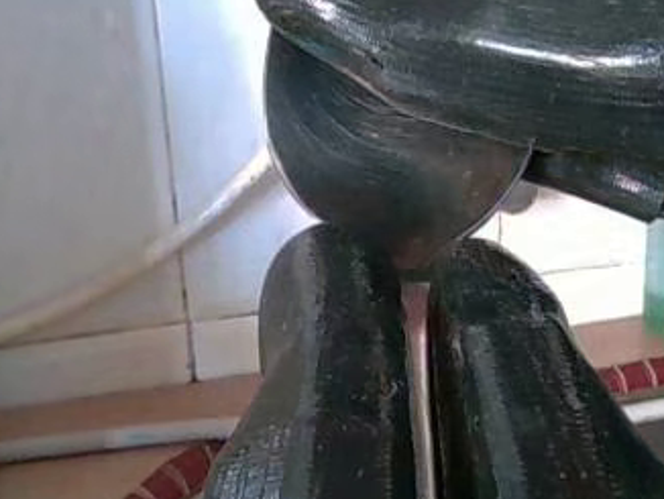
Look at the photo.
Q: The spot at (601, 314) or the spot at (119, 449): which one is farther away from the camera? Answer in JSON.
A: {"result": "spot at (601, 314)"}
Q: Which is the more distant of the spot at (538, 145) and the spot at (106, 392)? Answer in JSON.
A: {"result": "spot at (106, 392)"}
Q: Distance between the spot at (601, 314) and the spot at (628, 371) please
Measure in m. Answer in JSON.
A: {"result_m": 0.076}
